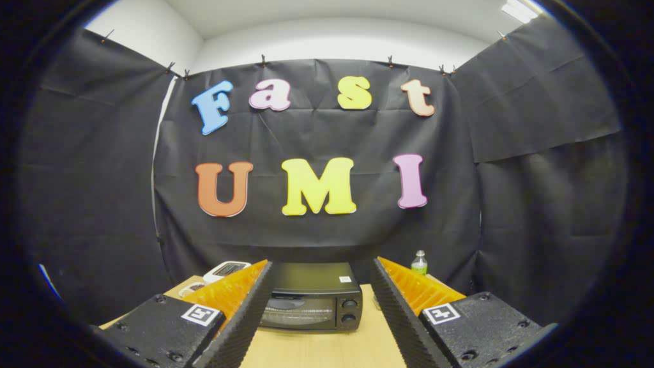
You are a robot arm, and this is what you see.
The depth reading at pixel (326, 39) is 48.2 inches.
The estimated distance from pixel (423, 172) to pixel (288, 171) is 26.6 inches.
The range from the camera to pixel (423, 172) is 38.8 inches.
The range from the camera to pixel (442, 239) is 37.0 inches.
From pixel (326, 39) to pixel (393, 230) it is 62.0 inches.
